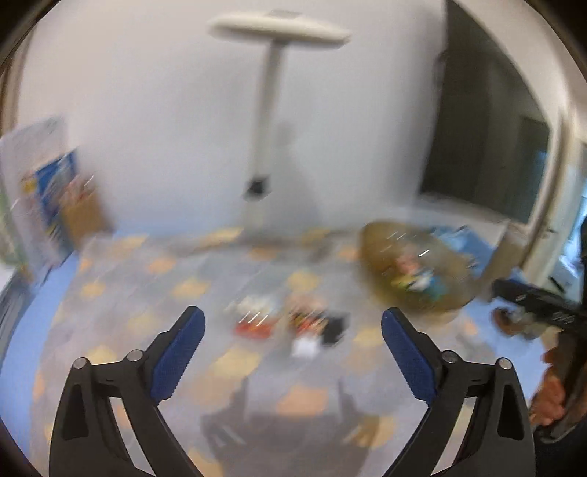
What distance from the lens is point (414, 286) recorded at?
0.337 meters

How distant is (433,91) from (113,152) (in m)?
0.751

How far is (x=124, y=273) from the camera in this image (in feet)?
1.050

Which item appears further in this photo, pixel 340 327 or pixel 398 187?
pixel 398 187

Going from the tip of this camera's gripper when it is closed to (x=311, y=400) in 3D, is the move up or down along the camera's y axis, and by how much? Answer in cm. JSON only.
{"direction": "down", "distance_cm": 14.2}

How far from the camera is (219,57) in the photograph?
0.949 feet

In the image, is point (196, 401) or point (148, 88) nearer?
point (196, 401)

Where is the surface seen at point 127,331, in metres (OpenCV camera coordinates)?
(-0.225, 0.120, 0.234)

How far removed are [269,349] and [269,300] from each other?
75mm

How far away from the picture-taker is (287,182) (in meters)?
0.461

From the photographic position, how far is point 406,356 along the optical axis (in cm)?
7.8

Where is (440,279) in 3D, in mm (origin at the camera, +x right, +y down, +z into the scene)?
(341, 78, 429)

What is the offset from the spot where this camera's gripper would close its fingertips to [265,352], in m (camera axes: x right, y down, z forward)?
(-0.032, 0.101, 0.129)

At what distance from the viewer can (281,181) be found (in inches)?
17.97

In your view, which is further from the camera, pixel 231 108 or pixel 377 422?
pixel 231 108

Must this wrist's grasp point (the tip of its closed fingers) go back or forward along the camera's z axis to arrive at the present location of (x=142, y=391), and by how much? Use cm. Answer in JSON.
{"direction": "back", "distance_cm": 8.4}

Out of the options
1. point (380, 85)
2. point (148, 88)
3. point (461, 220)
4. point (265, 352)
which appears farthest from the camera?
point (461, 220)

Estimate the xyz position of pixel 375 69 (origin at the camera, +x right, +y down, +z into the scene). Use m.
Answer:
(0.180, -0.373, 0.346)

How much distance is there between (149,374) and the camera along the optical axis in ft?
0.184

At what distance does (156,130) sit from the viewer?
0.338 metres

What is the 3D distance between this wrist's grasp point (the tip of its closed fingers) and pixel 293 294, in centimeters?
21.8

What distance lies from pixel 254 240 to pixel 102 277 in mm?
303

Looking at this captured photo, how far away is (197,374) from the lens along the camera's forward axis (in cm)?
21.6

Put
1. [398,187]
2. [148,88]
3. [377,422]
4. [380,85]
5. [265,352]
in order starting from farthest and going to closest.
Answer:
[398,187]
[380,85]
[148,88]
[265,352]
[377,422]

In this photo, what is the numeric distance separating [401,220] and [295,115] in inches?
15.95

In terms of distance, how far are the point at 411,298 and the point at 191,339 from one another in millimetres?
298

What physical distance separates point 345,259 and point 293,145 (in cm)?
25.4
